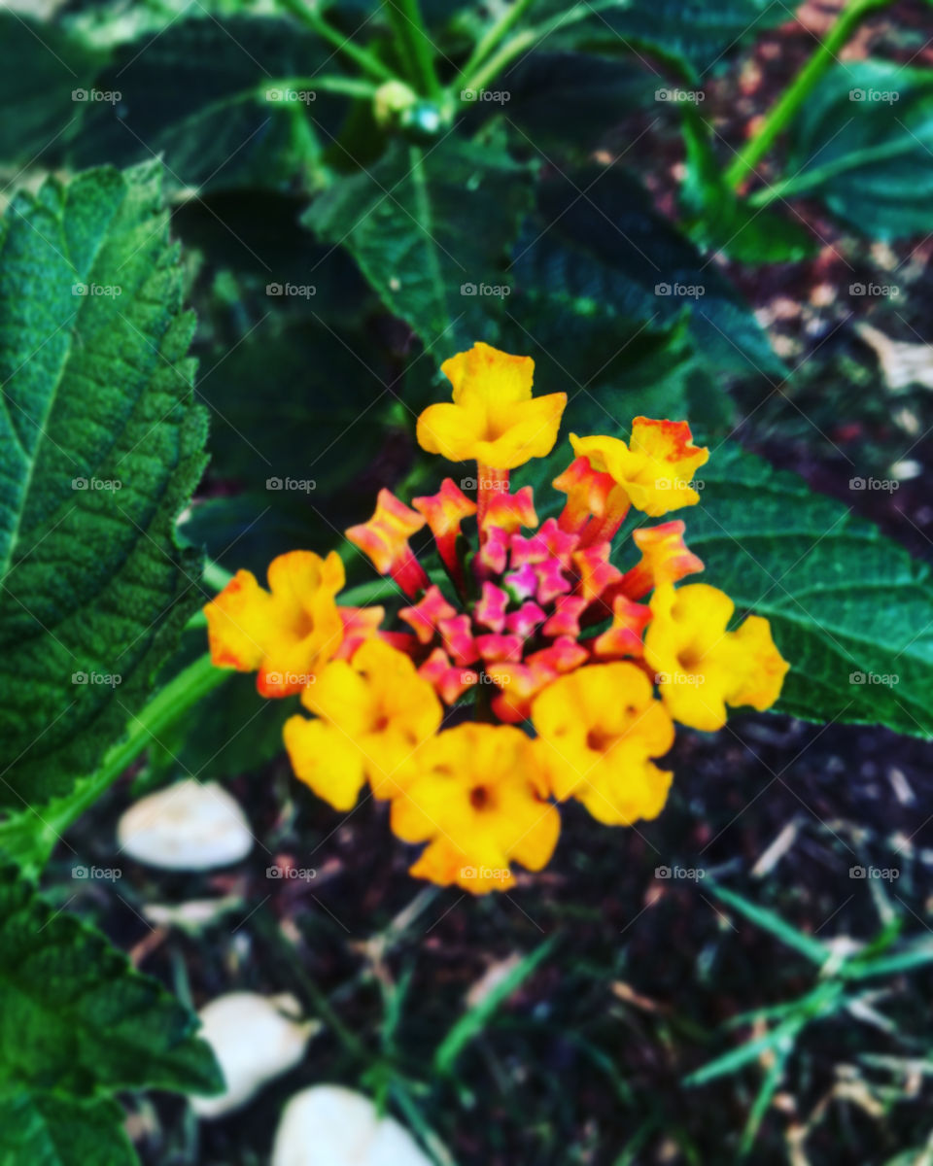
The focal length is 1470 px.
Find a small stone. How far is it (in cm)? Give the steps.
Position in the image: (186, 828)
Edge pixels: (117, 829), (249, 827)
Span in the image = √((249 - 117)² + (829 - 827)²) = 132 px
Actual span ≈ 1.4 cm
Depth = focal length × actual span / span in the image = 1470 × 1.4 / 132 = 15.6 cm
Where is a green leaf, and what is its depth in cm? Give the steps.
Position in the image: (634, 267)
Edge pixels: (537, 204), (782, 367)
Span in the image = √((782 - 537)² + (367 - 204)²) = 294 px
Actual span ≈ 2.7 cm
Depth = focal length × actual span / span in the image = 1470 × 2.7 / 294 = 13.5 cm
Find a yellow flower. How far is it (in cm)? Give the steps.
Position in the image: (362, 725)
Edge pixels: (314, 791), (410, 660)
Span in the image = √((410 - 314)² + (791 - 660)²) = 162 px
Actual span ≈ 1.0 cm
Depth = focal length × actual span / span in the image = 1470 × 1.0 / 162 = 9.1 cm
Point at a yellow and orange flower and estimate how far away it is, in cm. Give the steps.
Position in the image: (503, 637)
Edge pixels: (293, 769), (705, 461)
Span in the image = √((705 - 293)² + (769 - 461)²) = 514 px
Actual span ≈ 3.3 cm
Depth = focal length × actual span / span in the image = 1470 × 3.3 / 514 = 9.4 cm
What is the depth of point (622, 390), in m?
0.12
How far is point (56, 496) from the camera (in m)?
0.11
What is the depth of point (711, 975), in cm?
15.4
